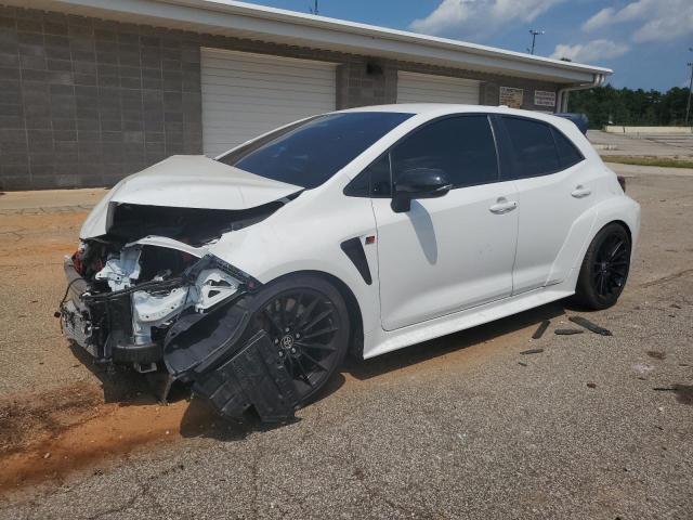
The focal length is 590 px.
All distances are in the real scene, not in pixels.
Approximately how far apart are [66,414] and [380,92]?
554 inches

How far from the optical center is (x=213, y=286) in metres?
3.05

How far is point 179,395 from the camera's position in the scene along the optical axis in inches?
139

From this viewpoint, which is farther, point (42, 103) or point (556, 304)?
point (42, 103)

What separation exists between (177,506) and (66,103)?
35.1ft

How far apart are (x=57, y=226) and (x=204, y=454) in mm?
6531

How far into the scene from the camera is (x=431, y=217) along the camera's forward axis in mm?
3775

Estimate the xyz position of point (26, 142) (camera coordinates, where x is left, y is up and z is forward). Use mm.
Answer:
(5968, 2191, 11023)

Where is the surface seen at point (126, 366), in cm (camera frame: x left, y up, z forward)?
(117, -57, 314)

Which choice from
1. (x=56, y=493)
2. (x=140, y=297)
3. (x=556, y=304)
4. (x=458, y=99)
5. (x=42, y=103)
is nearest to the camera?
(x=56, y=493)

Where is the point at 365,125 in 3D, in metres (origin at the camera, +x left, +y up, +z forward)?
(-0.13, 0.93, 4.08)

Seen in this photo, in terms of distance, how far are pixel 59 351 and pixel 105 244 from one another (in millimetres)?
1108

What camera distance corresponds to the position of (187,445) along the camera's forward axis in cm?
301

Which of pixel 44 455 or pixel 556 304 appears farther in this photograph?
pixel 556 304

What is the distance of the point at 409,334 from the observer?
3.76m

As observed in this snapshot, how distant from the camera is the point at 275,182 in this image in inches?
142

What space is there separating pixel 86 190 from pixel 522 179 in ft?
32.0

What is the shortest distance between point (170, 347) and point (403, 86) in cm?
1500

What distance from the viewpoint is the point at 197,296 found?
307 centimetres

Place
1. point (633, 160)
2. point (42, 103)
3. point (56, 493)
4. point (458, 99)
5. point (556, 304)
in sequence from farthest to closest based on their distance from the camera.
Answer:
point (633, 160) > point (458, 99) > point (42, 103) > point (556, 304) > point (56, 493)

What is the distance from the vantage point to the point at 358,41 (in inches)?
550

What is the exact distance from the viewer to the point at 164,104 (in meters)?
12.5

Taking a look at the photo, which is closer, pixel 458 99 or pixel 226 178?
pixel 226 178
